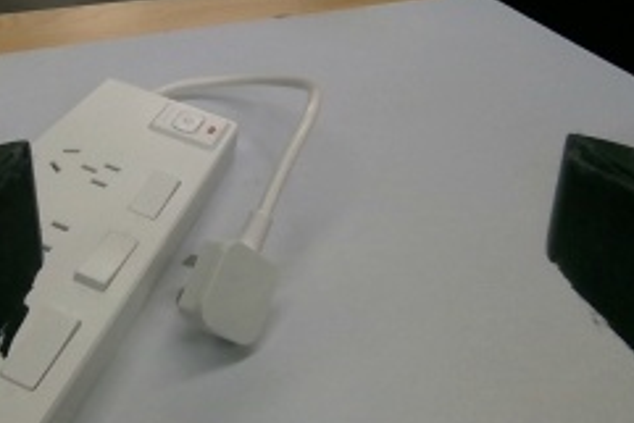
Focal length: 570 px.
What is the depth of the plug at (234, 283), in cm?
22.4
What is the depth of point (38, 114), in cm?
34.2
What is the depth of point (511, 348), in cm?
26.2
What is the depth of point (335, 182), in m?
0.337
